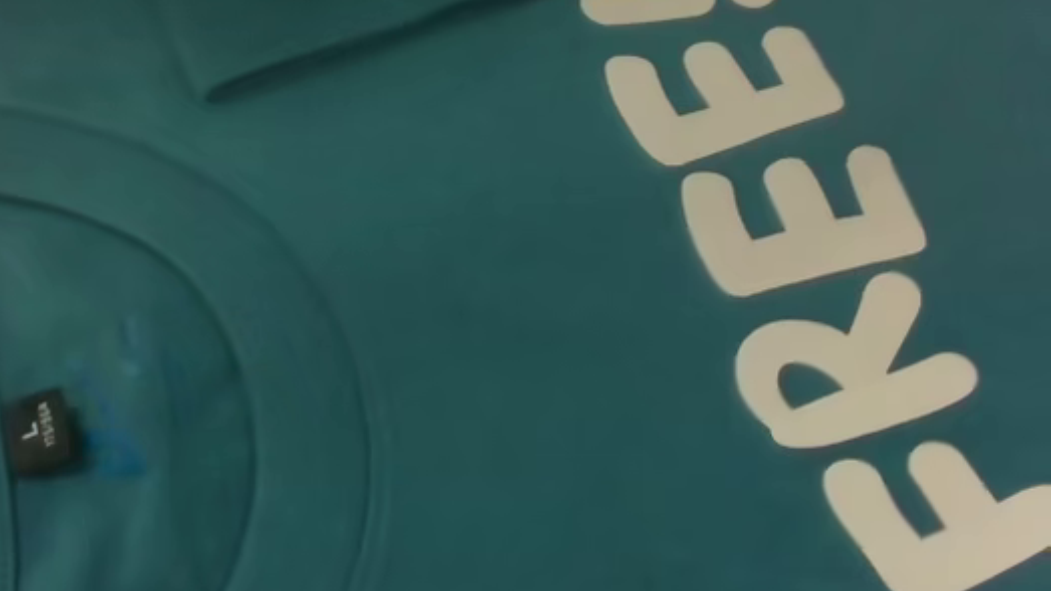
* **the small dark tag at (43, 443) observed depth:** 25.4cm
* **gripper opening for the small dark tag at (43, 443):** 1.4cm
